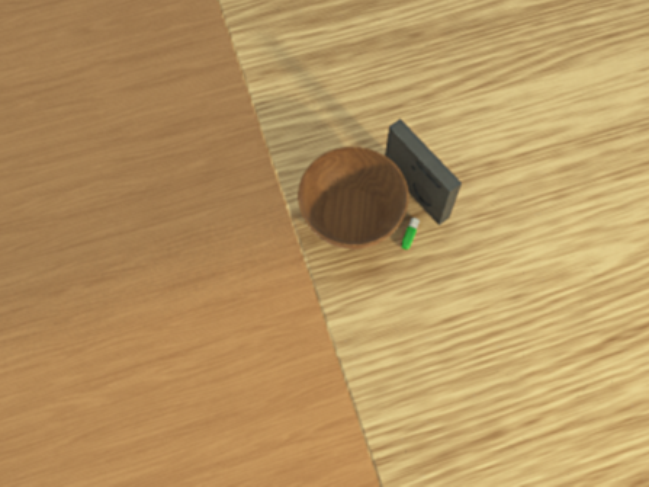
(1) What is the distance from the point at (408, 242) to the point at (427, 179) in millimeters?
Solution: approx. 98 mm
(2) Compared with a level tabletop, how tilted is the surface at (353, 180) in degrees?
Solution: approx. 53 degrees
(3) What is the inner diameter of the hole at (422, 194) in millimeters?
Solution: approx. 42 mm
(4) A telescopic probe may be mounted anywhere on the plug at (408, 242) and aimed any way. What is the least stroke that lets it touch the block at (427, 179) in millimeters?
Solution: approx. 20 mm
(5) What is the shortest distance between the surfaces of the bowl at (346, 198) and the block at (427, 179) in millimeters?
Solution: approx. 12 mm
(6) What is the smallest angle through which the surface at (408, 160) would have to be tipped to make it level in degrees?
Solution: approx. 90 degrees
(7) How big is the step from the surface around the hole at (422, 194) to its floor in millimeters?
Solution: approx. 4 mm
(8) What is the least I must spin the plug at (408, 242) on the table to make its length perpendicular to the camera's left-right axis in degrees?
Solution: approx. 22 degrees
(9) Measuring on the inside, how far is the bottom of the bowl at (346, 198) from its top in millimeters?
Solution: approx. 65 mm
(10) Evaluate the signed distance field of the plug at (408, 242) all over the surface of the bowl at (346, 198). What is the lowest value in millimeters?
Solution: approx. 26 mm
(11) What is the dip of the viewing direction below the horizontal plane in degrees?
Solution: approx. 68 degrees
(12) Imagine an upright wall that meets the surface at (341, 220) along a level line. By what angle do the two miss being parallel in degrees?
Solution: approx. 90 degrees
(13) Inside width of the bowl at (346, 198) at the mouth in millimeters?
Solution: approx. 147 mm
